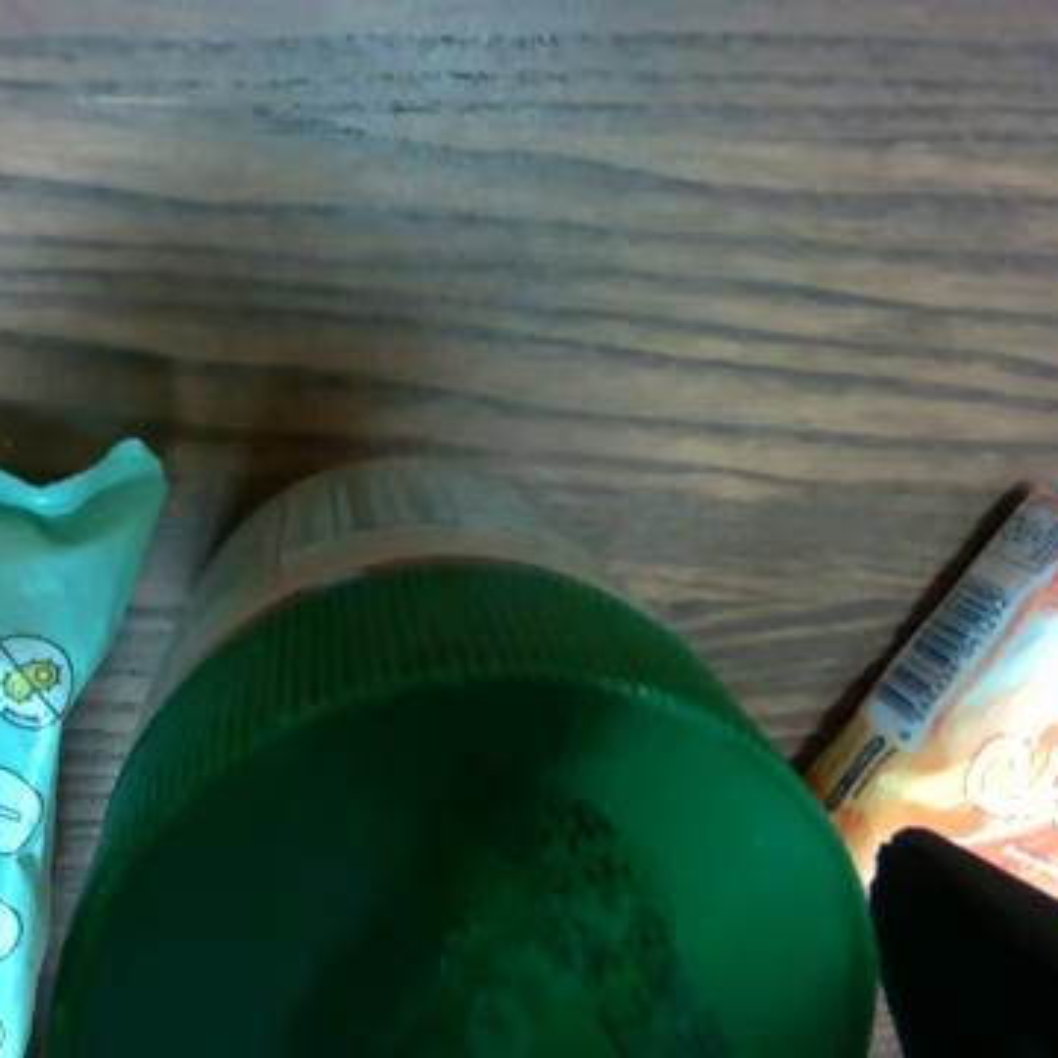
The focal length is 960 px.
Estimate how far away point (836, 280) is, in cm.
14.7
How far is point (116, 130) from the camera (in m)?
0.13
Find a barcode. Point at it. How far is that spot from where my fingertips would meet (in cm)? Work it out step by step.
Where the fingertips would meet: at (430, 876), depth ≈ 9.5 cm
Barcode: at (953, 636), depth ≈ 15.1 cm
Forward = object depth - fingertip depth = 15.1 - 9.5 = 5.6 cm
Right of the fingertips ≈ 8.3 cm
Down from the fingertips ≈ -1.7 cm
Straight-line distance = √(forward² + right² + down²) = √(5.6² + 8.3² + (-1.7)²) = 10.2 cm
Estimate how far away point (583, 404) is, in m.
0.15
